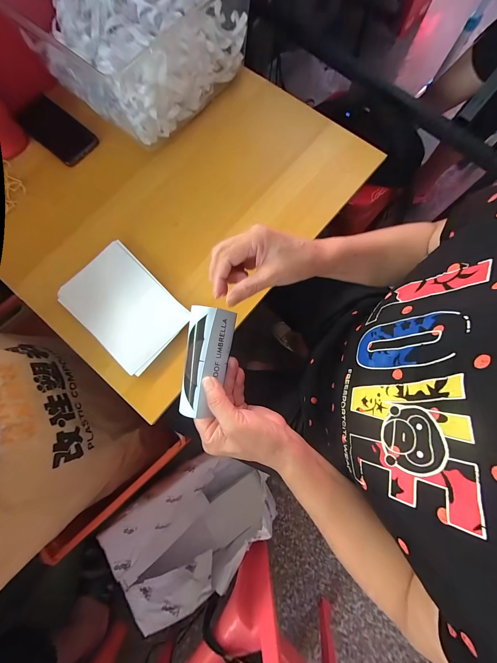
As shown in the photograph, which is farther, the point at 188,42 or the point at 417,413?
the point at 188,42

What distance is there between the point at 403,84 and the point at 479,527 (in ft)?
7.819

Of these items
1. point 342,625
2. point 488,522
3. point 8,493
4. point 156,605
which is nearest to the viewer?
point 488,522

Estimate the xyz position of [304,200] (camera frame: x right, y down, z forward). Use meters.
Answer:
(0.101, -0.235, 0.468)

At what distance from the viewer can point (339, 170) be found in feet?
1.528

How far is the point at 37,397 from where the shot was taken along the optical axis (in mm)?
418

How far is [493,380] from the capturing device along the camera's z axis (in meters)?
0.154

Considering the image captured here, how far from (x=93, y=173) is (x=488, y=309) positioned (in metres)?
0.590

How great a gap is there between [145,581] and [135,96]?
104.3cm

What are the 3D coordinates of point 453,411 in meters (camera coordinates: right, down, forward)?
(0.137, 0.054, 0.174)

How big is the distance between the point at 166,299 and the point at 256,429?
0.244 metres

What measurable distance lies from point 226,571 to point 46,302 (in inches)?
29.67

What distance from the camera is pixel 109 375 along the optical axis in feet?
1.285

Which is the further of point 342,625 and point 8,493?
point 342,625

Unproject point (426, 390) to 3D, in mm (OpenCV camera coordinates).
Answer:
(136, 45, 199)

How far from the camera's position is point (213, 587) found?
637mm

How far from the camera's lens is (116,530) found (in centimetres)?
66.2

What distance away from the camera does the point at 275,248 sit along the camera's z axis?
26.1 cm

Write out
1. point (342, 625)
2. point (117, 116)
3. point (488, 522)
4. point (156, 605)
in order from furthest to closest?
1. point (342, 625)
2. point (156, 605)
3. point (117, 116)
4. point (488, 522)

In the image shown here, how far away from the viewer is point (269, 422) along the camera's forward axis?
0.906 ft

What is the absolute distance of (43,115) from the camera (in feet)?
1.560

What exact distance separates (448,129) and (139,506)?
1145 mm
